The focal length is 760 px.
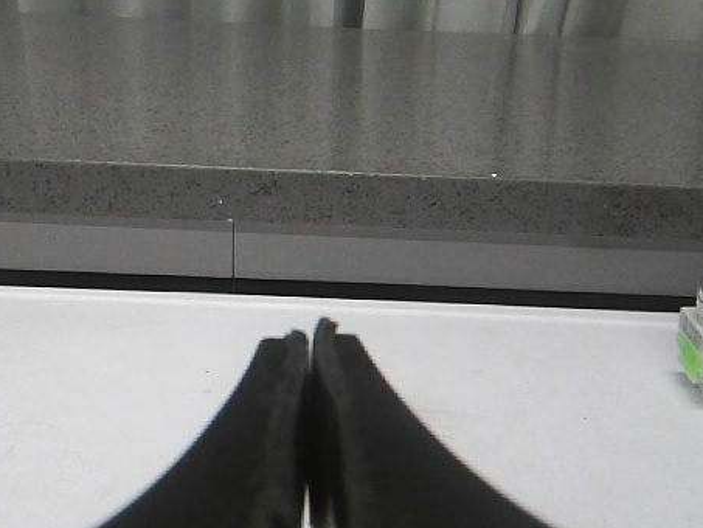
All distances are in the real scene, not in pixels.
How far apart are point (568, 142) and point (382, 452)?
545mm

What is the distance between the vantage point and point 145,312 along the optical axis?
51.3 centimetres

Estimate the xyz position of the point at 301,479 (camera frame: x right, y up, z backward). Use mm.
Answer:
(-6, -27, -97)

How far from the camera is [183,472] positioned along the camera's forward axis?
0.263ft

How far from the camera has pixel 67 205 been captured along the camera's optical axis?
506 millimetres

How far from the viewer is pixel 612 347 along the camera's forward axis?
51.0 centimetres

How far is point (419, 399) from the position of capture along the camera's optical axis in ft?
1.463

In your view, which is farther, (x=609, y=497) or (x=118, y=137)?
(x=118, y=137)

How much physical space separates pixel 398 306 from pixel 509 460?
0.160 m

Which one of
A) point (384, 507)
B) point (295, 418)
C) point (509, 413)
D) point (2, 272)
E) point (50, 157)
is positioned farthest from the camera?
point (2, 272)

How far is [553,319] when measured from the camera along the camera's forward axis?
53.7cm

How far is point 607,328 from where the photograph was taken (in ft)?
1.739

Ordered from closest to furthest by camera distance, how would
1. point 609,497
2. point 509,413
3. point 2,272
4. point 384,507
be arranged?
1. point 384,507
2. point 609,497
3. point 509,413
4. point 2,272

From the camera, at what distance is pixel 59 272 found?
543mm

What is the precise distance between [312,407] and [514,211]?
1.381 ft

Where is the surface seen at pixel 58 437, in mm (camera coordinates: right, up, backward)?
(-152, -89, -395)

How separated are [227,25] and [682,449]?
0.843 meters

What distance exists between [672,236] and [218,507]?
0.507 m

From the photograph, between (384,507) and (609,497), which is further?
(609,497)

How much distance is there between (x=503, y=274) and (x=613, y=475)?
0.184m

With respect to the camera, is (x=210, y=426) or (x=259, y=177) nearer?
(x=210, y=426)

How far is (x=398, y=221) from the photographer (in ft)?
1.691

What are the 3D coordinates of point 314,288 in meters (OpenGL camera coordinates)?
(-0.027, -0.017, -0.555)
